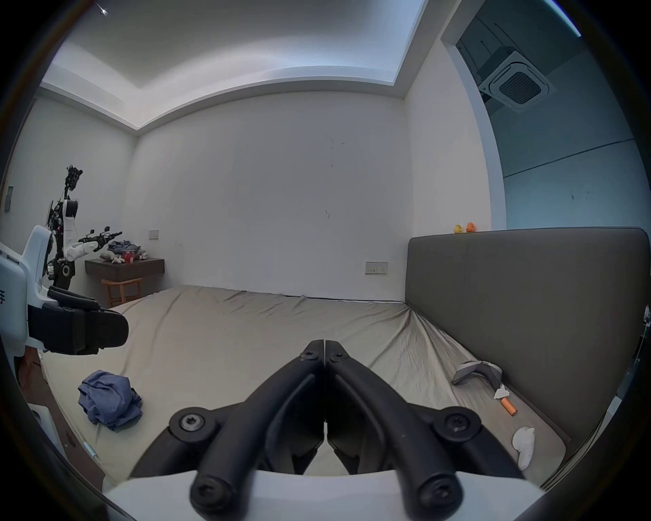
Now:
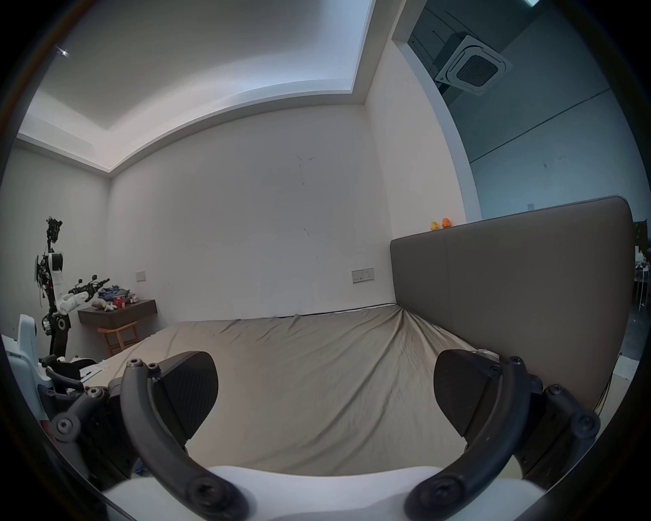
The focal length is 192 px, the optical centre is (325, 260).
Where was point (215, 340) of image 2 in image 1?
[218, 306]
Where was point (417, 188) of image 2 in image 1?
[446, 189]
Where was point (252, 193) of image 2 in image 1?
[279, 168]
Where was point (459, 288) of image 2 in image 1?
[473, 295]
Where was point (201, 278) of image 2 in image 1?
[213, 245]
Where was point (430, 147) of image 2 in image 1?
[466, 150]
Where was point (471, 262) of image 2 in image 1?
[490, 271]
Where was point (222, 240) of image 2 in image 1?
[242, 210]
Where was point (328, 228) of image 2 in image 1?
[349, 214]
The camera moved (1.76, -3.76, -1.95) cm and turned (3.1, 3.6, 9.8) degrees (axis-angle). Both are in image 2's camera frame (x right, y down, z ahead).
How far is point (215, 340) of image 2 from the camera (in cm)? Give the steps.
In image 1: (218, 306)
Lens distortion: too large to triangulate
Depth by eye ≈ 104.3 cm
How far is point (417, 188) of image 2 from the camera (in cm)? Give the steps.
In image 1: (446, 189)
Lens distortion: too large to triangulate
Depth by eye ≈ 100.2 cm
